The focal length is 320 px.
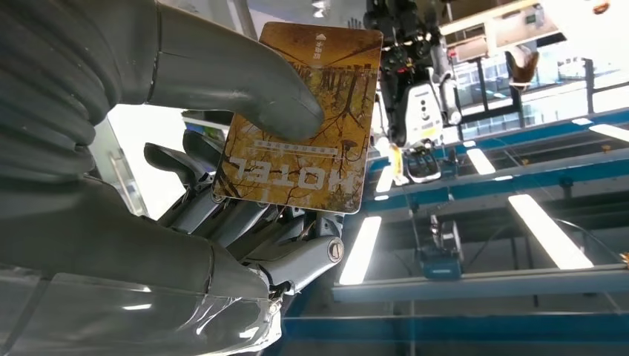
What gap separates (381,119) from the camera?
2060 millimetres

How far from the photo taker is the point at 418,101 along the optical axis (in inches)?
77.11

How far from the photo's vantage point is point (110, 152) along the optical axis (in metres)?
2.79

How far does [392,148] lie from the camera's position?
2115 mm
